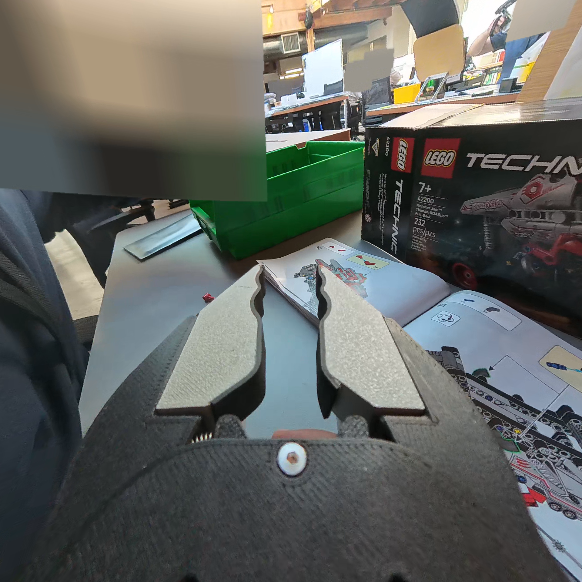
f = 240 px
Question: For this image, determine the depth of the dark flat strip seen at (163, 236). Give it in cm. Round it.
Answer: 51 cm

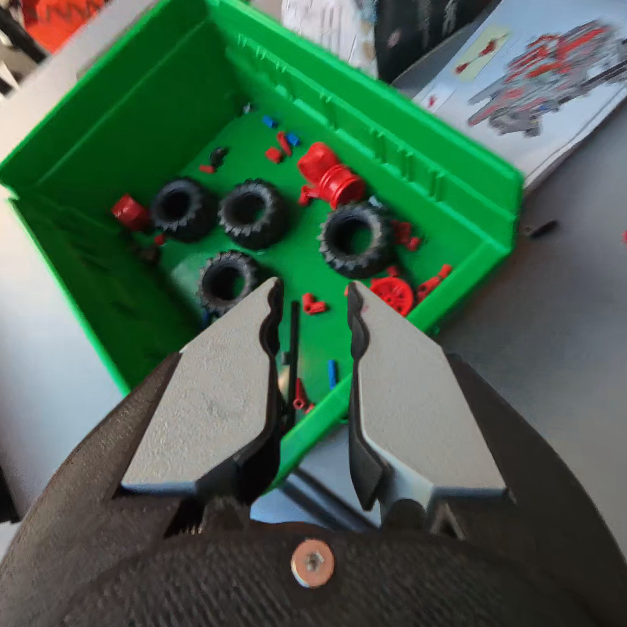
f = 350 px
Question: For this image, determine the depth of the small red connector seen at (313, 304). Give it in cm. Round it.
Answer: 27 cm

